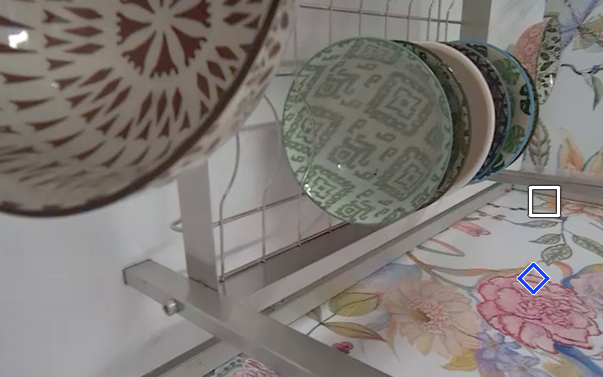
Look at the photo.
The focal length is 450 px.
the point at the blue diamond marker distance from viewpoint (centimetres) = 57.6
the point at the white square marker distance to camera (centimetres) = 85.5
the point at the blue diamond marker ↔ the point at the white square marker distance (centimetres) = 33.2
